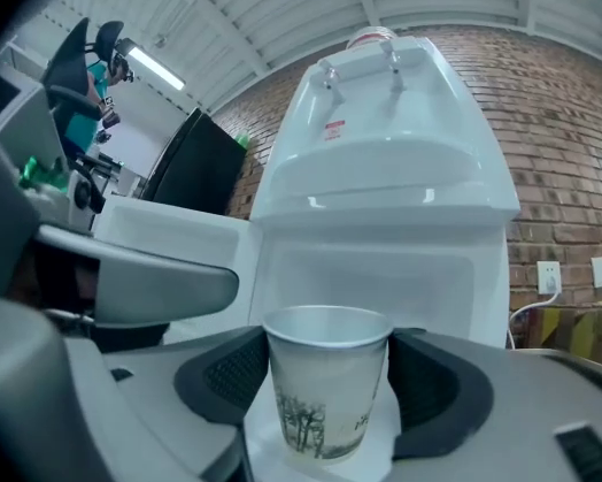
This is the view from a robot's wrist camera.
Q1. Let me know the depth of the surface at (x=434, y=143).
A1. 10.1 centimeters.

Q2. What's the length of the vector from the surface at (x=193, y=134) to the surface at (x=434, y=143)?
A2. 101.0 centimeters.

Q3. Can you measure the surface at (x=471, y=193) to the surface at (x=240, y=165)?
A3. 111.4 centimeters.

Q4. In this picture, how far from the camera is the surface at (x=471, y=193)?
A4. 9.5 centimeters.

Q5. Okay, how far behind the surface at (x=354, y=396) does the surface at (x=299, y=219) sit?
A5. 14.7 centimeters.

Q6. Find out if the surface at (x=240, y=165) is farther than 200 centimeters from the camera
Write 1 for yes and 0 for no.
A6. 0

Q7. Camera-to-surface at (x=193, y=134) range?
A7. 73.3 centimeters.

